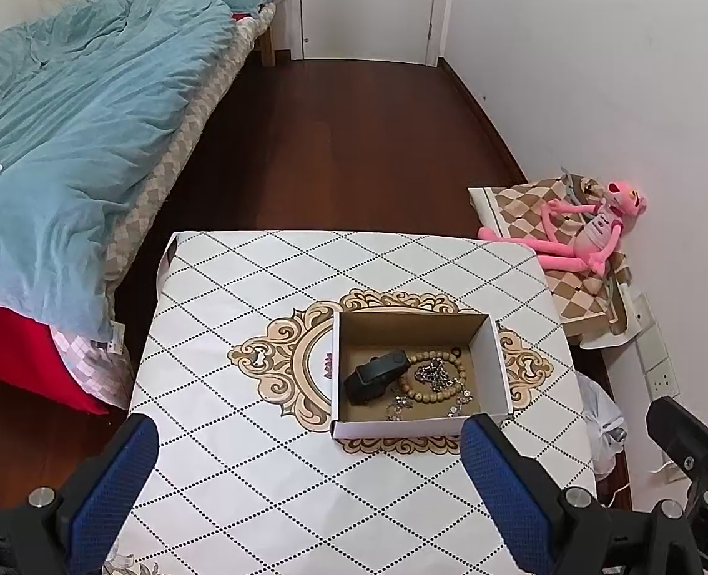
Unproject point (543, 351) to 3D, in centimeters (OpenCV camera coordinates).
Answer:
(26.6, 8.4, 48.3)

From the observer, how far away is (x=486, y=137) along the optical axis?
1.71 metres

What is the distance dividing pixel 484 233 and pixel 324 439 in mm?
692

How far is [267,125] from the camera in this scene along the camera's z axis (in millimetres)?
1611

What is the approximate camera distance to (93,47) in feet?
3.46

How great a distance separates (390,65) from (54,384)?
96.68 inches

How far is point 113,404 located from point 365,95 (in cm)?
186.5

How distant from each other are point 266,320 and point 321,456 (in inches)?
7.37

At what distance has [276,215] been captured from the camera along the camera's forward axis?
1259 mm

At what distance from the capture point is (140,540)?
0.29 meters

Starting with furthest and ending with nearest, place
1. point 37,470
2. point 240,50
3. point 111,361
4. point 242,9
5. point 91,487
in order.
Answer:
1. point 242,9
2. point 240,50
3. point 37,470
4. point 111,361
5. point 91,487

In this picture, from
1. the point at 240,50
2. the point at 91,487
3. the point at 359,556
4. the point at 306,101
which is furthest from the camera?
the point at 306,101

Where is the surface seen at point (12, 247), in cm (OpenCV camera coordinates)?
(-44.1, -6.1, 35.1)

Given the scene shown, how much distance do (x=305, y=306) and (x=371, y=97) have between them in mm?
1720

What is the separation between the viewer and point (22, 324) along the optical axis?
428 millimetres

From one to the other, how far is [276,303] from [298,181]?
3.197ft

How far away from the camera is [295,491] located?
0.36 meters

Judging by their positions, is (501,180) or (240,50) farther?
(501,180)

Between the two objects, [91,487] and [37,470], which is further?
[37,470]

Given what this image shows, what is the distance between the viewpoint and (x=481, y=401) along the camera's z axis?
42.6 centimetres

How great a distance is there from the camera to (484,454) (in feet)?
0.32

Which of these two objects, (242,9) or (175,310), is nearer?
(175,310)

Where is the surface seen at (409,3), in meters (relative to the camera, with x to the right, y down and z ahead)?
(0.401, -1.739, 1.866)
